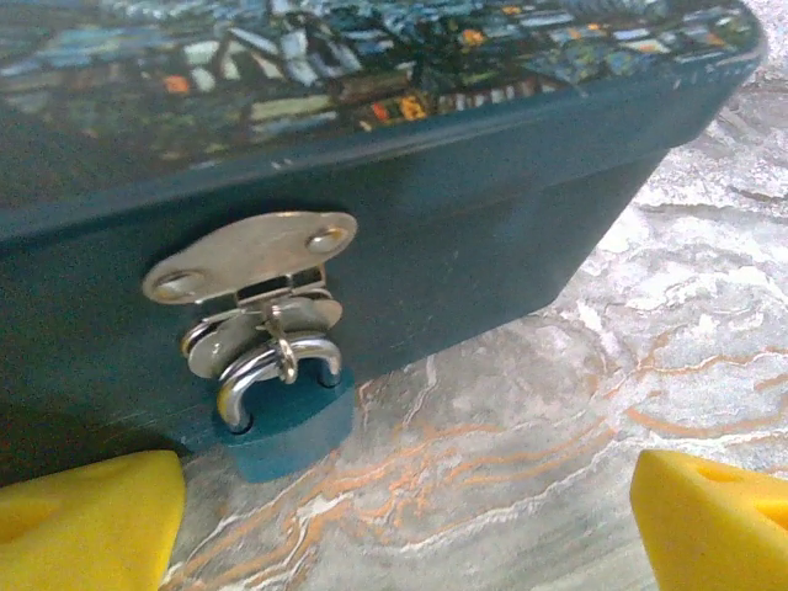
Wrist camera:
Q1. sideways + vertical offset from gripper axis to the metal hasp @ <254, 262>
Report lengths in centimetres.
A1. 1.8 cm left / 5.2 cm up.

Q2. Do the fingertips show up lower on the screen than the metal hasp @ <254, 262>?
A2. Yes.

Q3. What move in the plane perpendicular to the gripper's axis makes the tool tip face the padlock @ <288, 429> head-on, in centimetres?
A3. 2.0 cm left / 1.7 cm up.

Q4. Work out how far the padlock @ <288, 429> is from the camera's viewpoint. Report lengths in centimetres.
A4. 8.1 cm.

